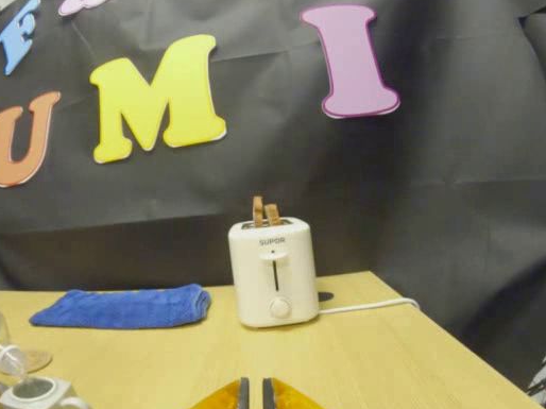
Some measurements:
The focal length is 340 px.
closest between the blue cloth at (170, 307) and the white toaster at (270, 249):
the white toaster
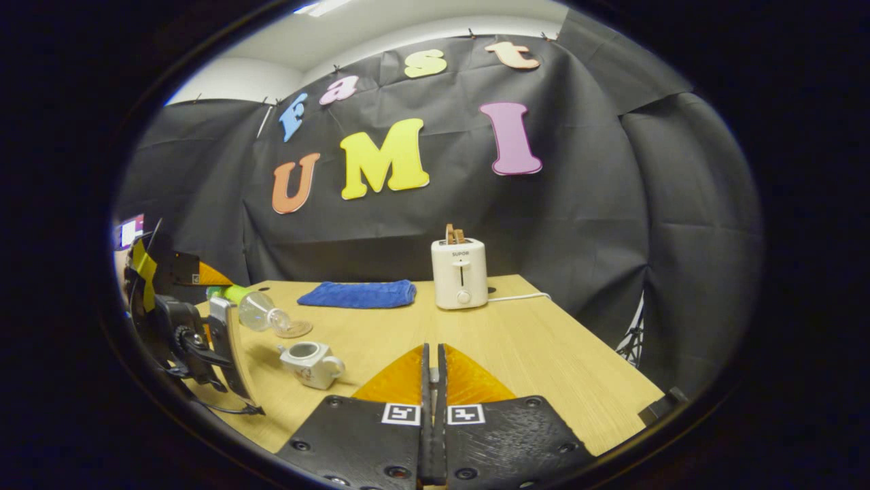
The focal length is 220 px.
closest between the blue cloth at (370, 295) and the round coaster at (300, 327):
the round coaster
